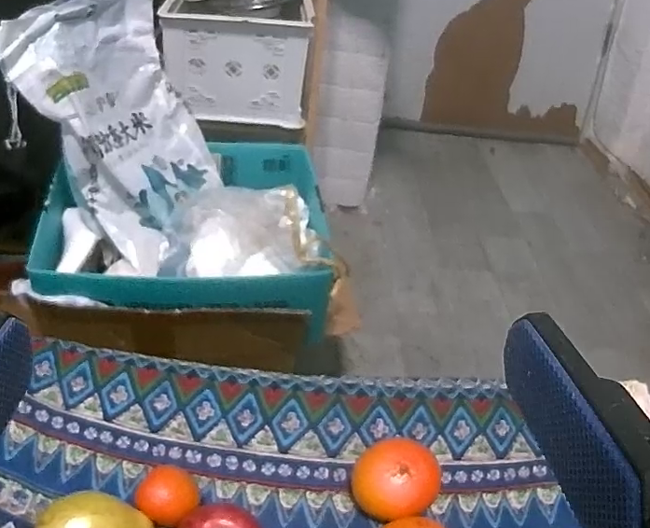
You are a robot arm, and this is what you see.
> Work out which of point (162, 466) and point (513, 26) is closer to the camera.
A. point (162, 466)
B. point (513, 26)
A. point (162, 466)
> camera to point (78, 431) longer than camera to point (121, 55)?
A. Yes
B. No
B. No
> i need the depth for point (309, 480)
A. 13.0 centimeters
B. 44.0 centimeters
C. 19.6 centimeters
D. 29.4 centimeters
B. 44.0 centimeters
